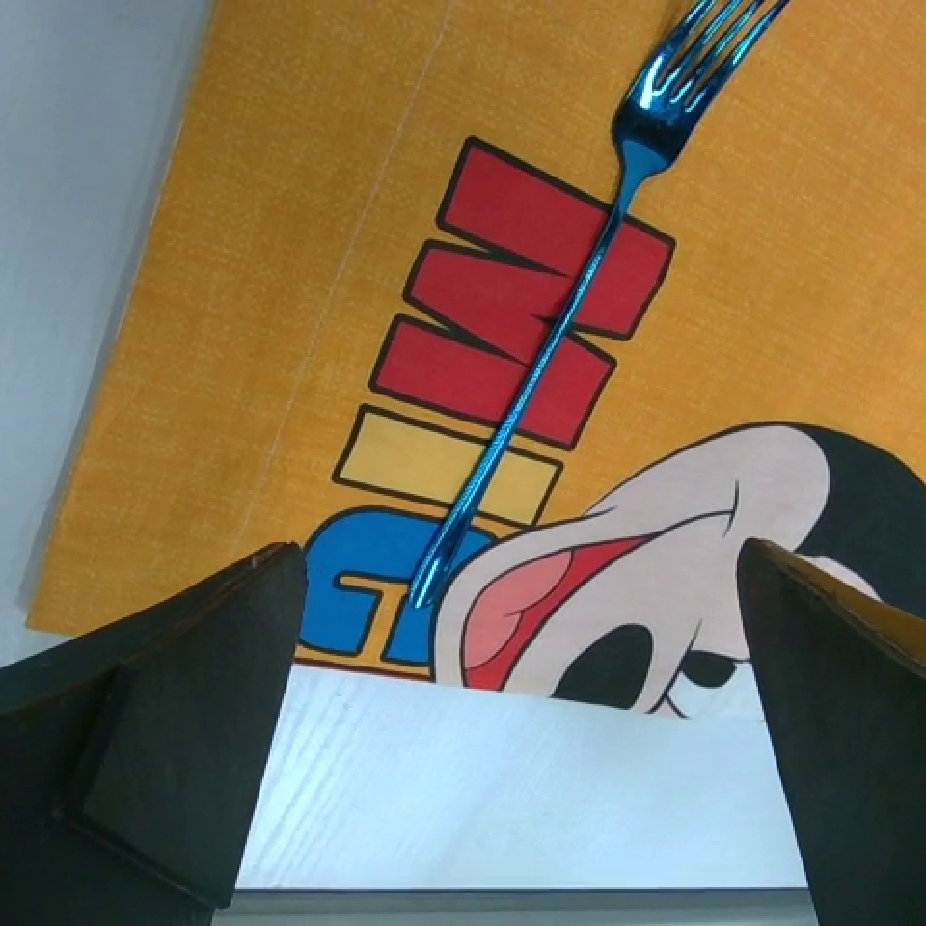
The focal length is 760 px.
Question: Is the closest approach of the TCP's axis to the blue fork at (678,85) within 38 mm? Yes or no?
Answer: no

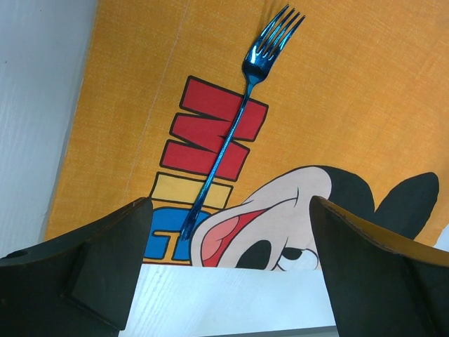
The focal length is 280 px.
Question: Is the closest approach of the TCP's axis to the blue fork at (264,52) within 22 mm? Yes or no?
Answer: no

